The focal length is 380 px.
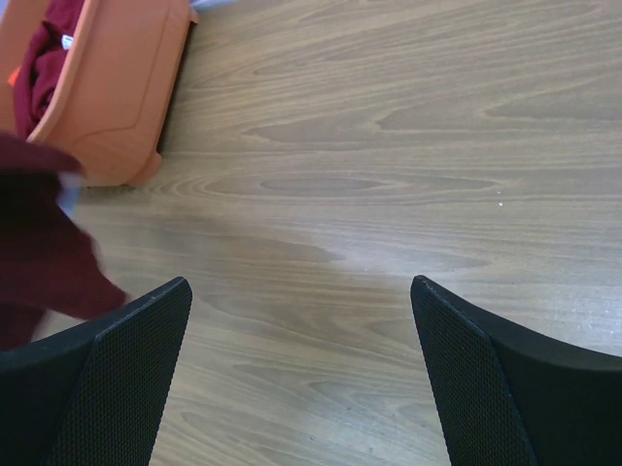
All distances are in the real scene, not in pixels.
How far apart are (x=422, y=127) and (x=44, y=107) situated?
480 millimetres

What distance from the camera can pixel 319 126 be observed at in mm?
450

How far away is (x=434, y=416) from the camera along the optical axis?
0.32m

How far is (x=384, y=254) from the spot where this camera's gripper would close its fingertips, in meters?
0.23

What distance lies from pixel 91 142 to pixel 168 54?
0.19 metres

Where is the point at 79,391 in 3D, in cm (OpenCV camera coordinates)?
(-5.0, 3.3, 8.0)

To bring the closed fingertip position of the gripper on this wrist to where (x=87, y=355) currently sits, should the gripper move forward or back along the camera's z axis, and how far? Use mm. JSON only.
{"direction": "back", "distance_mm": 66}

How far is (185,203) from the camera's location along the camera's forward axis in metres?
0.53

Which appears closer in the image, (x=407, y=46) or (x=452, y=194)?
(x=452, y=194)

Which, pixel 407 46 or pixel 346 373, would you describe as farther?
pixel 407 46

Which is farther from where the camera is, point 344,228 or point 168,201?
point 168,201

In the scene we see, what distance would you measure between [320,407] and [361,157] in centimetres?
25.8

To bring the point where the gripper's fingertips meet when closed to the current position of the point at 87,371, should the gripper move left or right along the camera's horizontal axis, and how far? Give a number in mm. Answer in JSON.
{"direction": "left", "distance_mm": 44}

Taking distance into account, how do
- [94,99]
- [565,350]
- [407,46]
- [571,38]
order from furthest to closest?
[94,99] > [407,46] > [571,38] > [565,350]

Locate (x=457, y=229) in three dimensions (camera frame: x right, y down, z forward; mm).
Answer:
(130, -5, 345)

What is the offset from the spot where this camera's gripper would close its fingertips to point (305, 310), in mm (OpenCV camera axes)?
(-2, 59, 250)

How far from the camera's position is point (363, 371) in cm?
35.4

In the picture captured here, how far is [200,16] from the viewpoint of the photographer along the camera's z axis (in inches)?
24.70

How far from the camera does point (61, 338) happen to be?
9.0 cm

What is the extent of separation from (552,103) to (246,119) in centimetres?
35.3

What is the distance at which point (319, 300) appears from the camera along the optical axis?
0.39 meters

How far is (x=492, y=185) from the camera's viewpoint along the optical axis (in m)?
0.34

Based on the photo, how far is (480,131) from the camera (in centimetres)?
35.7

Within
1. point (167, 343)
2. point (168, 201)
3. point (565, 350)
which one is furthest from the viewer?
point (168, 201)

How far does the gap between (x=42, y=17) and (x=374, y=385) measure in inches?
30.41

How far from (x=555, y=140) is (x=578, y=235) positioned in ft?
0.28

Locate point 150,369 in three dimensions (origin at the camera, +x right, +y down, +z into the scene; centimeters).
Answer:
(-4.9, 4.0, 11.4)
